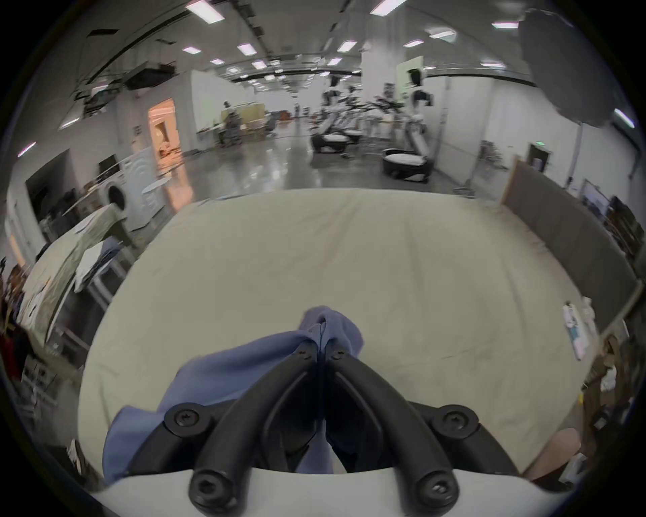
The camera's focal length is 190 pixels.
How far into the scene is pixel (387, 150), counting from the camera (cm)? A rough figure will do. Don't use digits. -> two hundred thirty-one centimetres
If I'm looking through this camera, how far away is pixel (327, 120) (cm)? A rough figure will do. Don't use digits. -> two hundred ninety-eight centimetres
Looking at this photo, what's the depth of pixel (370, 296) (cm)? A rough figure will do. Don't use digits. -> forty centimetres
How far apart, point to point, are pixel (240, 124) and pixel (181, 141) (cm)? A rough figure will do. Don't use digits. -> two hundred thirty-three centimetres
